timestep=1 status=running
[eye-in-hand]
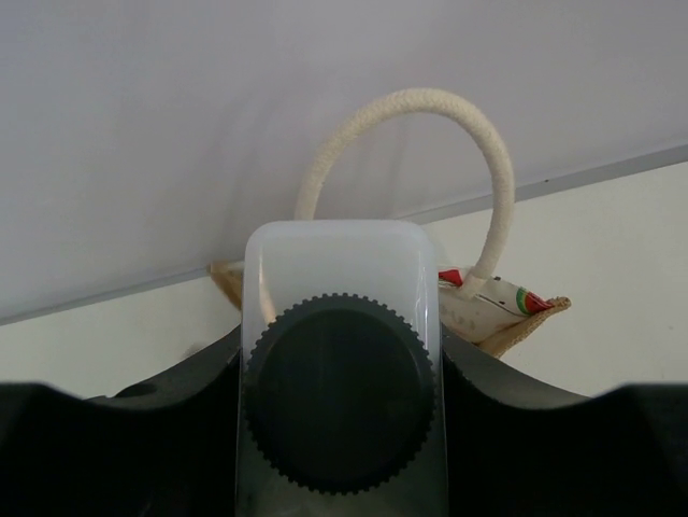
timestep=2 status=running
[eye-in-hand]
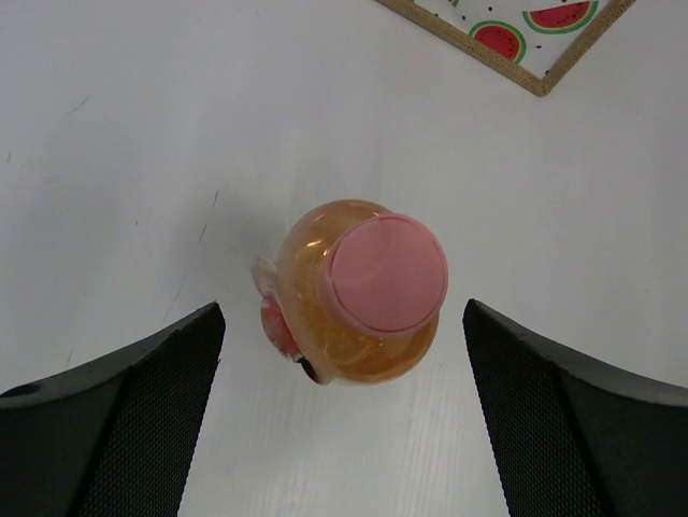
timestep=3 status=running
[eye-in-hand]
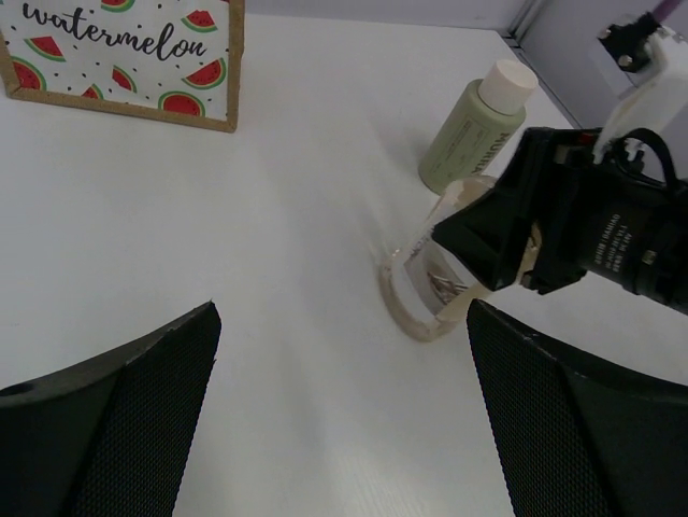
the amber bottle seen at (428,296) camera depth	34.7 centimetres
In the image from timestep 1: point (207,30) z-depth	20.8 centimetres
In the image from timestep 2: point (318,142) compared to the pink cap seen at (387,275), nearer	the pink cap seen at (387,275)
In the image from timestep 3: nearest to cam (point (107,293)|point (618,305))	point (107,293)
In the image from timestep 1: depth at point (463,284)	25.5 centimetres
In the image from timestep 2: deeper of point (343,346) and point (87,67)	point (87,67)
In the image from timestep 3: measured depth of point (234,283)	36.9 centimetres
